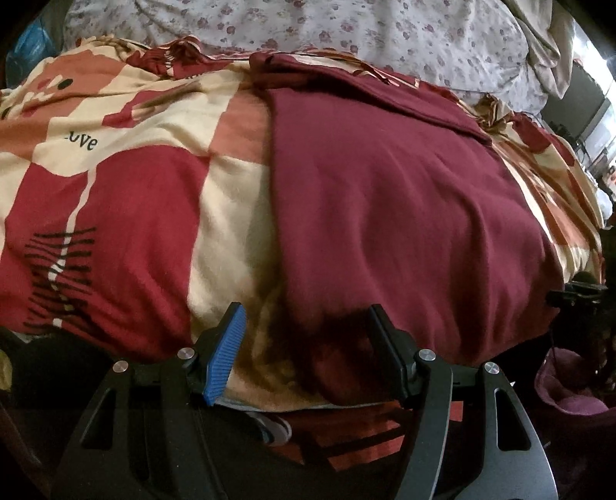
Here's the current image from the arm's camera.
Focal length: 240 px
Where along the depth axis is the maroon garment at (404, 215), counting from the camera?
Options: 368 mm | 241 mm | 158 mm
158 mm
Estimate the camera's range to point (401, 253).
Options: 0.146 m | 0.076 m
0.146 m
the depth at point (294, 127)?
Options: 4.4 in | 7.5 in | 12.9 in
7.5 in
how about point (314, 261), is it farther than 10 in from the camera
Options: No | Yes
No
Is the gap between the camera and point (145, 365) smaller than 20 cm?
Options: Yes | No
Yes
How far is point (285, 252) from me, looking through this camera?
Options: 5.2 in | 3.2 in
5.2 in
